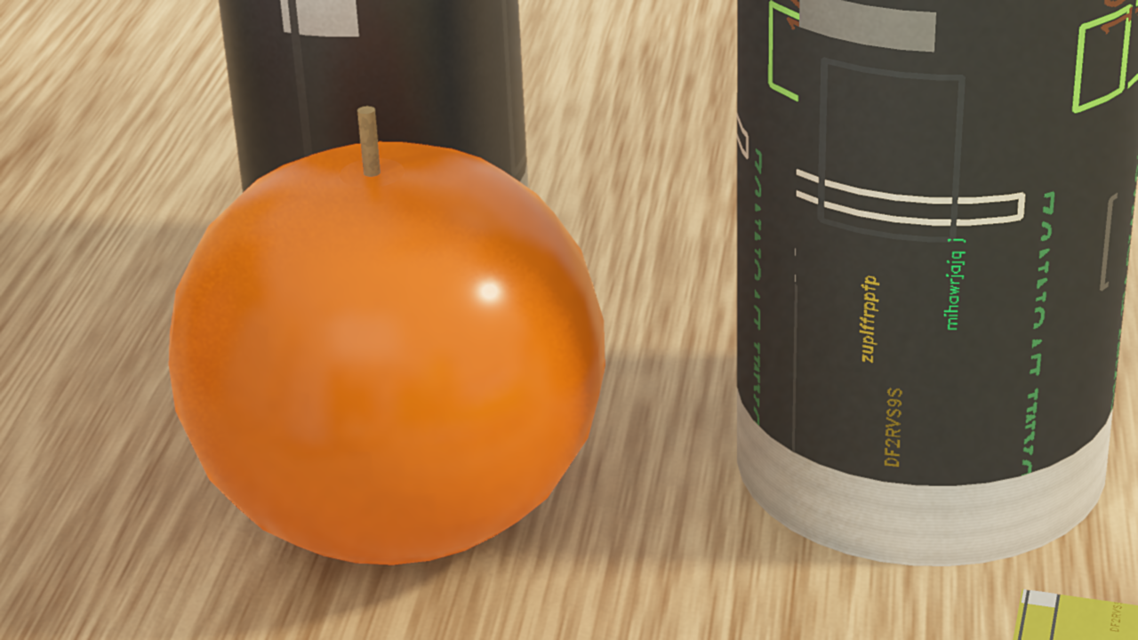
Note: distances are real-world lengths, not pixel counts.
Question: Could you work out the distance between point (949, 31) and point (1076, 315)? Reply in plain English.
Answer: Taking depth into account, point (949, 31) and point (1076, 315) are 2.1 inches apart.

Question: What depth does the camera see point (92, 484) at? Reply in plain English.
Answer: Point (92, 484) sits 14.5 inches from the camera.

Question: Can you tell how much farther the camera is from point (322, 94) than from point (949, 31)? Reply in plain English.
Answer: Relative to the camera, point (322, 94) is deeper than point (949, 31) by 2.9 inches.

Question: Now determine: point (1005, 276) or point (1133, 245), which is farther from the camera? Reply in plain English.
Answer: Depth comparison of point (1005, 276) and point (1133, 245): the farther is point (1133, 245).

